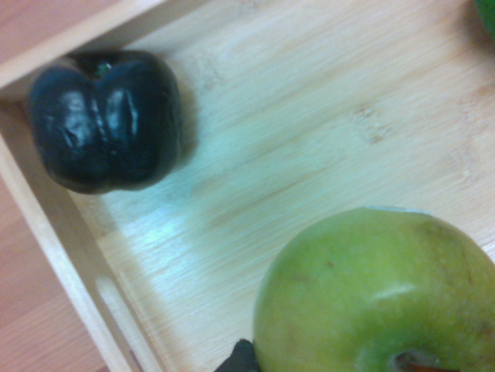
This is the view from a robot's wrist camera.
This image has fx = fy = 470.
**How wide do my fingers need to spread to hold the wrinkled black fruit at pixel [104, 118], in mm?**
58 mm or so.

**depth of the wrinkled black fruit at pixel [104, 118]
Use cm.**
The camera is 17.4 cm from the wrinkled black fruit at pixel [104, 118].

